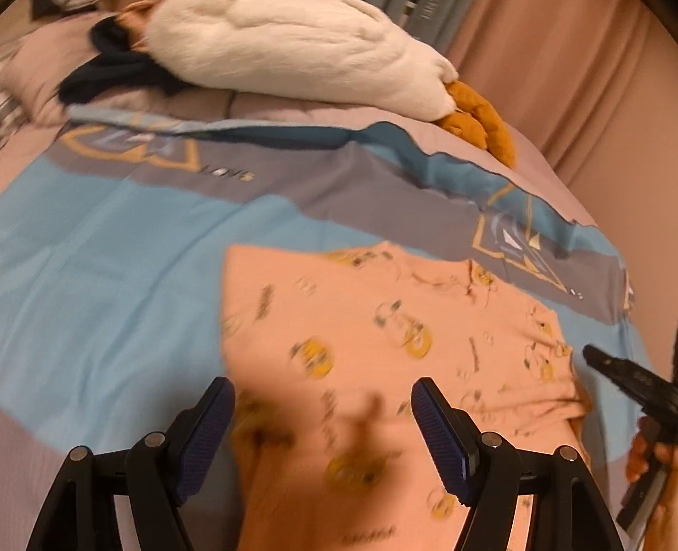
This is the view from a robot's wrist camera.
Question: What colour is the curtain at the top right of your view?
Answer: Pinkish brown

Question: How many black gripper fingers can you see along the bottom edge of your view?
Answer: There are two black gripper fingers along the bottom edge.

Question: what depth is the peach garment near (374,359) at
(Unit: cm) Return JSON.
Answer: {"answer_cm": 18.7}

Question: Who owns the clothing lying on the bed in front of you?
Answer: I can't tell from the photo who owns it.

